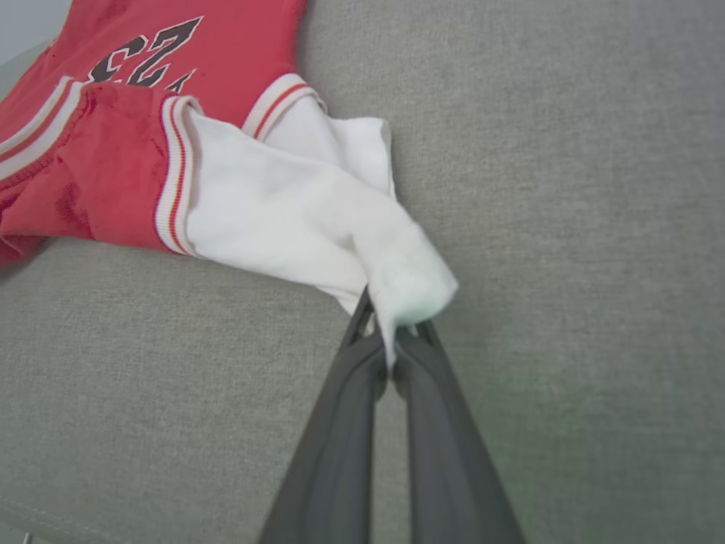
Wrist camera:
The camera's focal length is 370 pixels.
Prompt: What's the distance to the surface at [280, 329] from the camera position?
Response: 0.148 metres

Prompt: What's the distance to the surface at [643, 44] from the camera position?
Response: 0.138 metres

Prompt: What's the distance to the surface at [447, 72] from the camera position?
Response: 0.164 metres

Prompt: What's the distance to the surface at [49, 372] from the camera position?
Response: 0.185 metres

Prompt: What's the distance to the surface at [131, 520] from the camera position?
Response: 0.146 metres

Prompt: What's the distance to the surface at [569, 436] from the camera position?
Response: 0.104 metres

